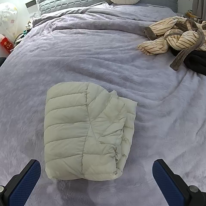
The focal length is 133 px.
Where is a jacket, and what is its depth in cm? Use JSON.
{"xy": [86, 134], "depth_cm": 30.1}
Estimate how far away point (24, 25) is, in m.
1.25
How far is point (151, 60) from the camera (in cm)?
52.6
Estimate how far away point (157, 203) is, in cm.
24.7
